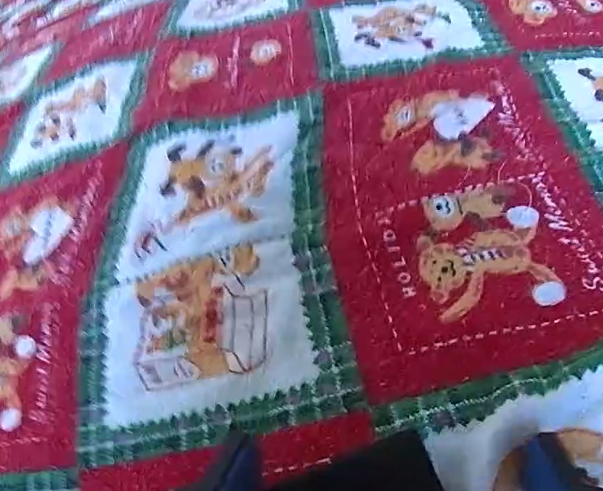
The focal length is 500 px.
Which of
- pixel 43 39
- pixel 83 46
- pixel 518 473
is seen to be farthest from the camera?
pixel 43 39

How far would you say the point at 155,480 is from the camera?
131 mm

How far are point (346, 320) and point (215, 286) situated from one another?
4.9cm

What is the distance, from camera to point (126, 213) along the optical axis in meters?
0.204

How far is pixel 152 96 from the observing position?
25.7 centimetres

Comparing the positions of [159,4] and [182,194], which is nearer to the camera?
[182,194]

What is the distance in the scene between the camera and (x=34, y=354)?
0.171 meters

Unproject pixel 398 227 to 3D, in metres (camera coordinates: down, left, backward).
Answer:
(-0.006, -0.032, -0.165)

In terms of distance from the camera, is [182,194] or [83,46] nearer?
[182,194]

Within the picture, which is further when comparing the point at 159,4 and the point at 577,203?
the point at 159,4

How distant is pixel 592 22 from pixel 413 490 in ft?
0.865

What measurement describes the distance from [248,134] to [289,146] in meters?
0.023

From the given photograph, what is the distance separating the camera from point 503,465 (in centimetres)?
10.5

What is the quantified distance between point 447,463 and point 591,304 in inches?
2.54

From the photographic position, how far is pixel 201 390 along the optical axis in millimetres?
146

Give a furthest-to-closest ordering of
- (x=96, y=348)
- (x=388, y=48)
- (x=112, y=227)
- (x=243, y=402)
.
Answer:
(x=388, y=48)
(x=112, y=227)
(x=96, y=348)
(x=243, y=402)

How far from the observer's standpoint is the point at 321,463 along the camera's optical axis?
123 millimetres

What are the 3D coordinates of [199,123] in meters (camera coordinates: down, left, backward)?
(-0.059, 0.050, -0.230)

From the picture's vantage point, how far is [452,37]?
0.235 meters

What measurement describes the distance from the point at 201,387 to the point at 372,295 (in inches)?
2.38

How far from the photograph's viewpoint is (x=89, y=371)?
16.1 cm

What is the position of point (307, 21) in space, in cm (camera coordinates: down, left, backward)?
(-13.4, 0.1, -27.5)

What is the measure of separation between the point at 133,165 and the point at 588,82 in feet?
0.701
